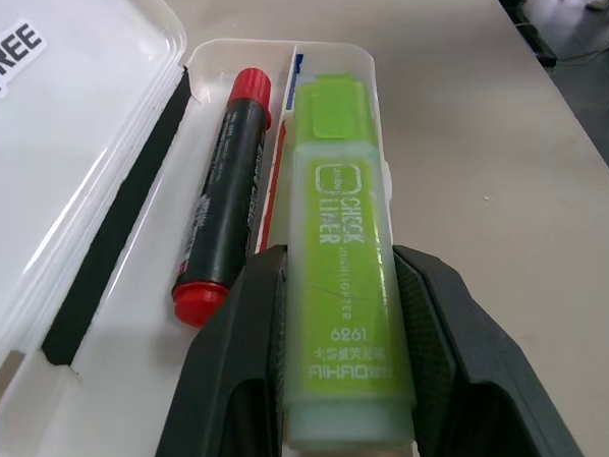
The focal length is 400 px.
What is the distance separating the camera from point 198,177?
15.6cm

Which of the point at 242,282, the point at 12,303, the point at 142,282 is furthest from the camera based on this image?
the point at 142,282

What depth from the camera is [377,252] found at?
88 mm

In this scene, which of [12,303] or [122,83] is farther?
[122,83]

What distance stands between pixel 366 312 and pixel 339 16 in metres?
0.253

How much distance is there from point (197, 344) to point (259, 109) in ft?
0.414

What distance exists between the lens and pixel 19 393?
0.303 ft

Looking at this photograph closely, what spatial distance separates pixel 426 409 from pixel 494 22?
0.291 metres

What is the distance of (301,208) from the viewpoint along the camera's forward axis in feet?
0.323

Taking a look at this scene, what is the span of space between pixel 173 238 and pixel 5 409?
0.209 feet

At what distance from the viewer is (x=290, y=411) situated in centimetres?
7.2

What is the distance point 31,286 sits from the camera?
0.343 feet

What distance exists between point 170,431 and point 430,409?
40 millimetres

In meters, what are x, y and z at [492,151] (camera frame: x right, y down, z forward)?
(0.083, -0.034, 0.177)

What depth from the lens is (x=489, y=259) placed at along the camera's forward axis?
135 mm

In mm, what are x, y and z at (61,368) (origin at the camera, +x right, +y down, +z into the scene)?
(-63, 37, 104)

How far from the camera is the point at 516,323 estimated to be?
11.9 centimetres

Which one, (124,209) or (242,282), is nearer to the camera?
(242,282)

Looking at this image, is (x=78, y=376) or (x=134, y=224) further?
(x=134, y=224)

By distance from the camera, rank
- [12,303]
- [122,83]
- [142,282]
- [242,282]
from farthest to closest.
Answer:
[122,83]
[142,282]
[12,303]
[242,282]

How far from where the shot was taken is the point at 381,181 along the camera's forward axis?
0.344ft

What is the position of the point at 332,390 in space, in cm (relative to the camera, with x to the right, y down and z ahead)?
(0.5, 2.9, 7.1)

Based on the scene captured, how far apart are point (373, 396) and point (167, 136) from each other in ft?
0.435
